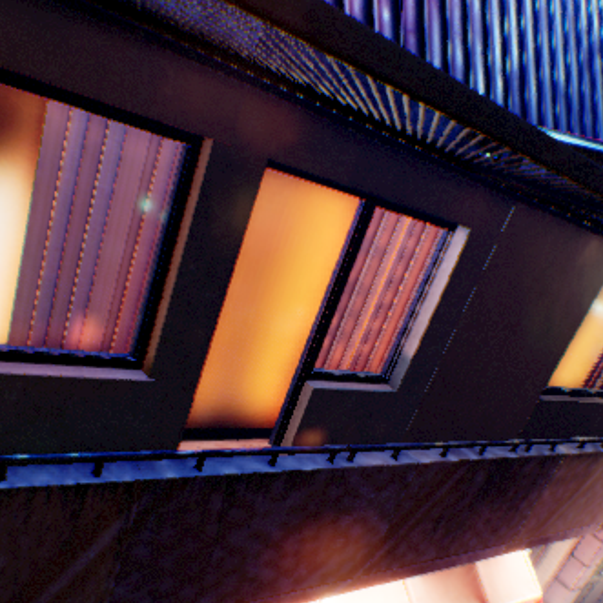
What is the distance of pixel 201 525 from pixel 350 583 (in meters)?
1.72

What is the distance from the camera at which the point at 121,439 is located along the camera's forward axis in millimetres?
4128

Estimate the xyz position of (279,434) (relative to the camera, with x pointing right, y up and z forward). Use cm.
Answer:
(-20, -123, 518)

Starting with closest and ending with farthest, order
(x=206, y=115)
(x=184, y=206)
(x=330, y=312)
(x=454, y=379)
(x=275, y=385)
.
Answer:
(x=206, y=115)
(x=184, y=206)
(x=330, y=312)
(x=275, y=385)
(x=454, y=379)

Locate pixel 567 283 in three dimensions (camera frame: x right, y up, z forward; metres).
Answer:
(2.89, 0.16, 6.44)

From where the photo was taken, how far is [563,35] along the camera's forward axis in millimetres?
3808

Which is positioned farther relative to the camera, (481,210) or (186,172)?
(481,210)

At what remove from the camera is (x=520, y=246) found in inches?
225

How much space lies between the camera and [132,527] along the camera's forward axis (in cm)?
276

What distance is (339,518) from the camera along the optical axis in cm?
367

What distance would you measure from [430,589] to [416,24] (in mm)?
6092

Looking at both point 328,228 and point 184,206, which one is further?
point 328,228

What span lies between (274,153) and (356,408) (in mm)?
2536

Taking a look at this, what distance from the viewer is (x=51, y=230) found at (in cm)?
369

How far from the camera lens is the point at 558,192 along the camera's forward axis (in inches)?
105

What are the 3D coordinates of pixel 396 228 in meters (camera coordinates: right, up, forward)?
(0.83, 0.60, 5.26)

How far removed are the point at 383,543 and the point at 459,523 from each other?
879mm

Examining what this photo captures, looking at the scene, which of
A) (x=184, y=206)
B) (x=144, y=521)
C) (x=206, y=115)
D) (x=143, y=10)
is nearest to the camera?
(x=143, y=10)

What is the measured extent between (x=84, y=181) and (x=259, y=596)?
283cm

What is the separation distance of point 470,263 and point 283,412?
2.23 metres

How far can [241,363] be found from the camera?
5.04m

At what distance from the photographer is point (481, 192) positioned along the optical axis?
5136 mm

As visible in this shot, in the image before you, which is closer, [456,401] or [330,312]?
[330,312]
